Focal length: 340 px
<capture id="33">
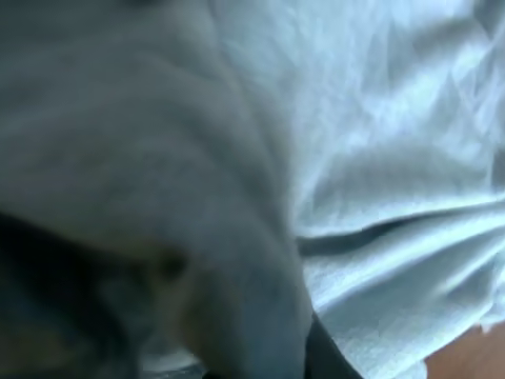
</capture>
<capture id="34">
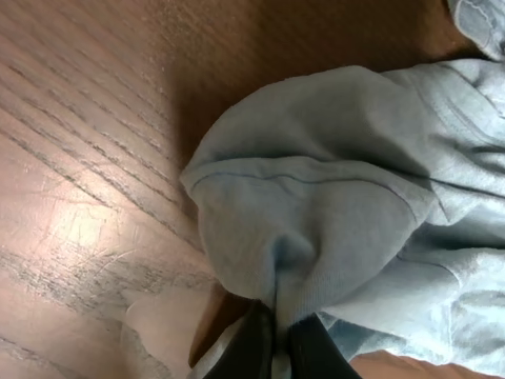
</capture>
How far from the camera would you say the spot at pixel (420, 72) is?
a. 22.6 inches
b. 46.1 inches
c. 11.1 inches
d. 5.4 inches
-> d
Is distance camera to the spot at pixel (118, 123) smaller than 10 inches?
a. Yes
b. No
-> a
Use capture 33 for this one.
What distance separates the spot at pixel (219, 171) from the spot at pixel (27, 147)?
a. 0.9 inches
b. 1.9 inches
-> b
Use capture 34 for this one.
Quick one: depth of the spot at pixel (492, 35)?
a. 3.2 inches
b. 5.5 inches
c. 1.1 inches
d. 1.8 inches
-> b
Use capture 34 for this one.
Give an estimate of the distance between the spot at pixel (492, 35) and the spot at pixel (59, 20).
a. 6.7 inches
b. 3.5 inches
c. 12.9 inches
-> a
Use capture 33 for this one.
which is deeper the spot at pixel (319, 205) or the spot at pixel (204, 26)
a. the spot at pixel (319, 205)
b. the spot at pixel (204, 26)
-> a
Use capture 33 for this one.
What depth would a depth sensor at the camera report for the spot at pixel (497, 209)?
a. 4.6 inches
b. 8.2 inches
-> b
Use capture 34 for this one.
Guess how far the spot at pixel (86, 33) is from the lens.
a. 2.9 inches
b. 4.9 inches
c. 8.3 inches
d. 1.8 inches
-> b
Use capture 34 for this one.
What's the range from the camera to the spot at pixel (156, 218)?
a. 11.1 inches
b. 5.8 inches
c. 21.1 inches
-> b
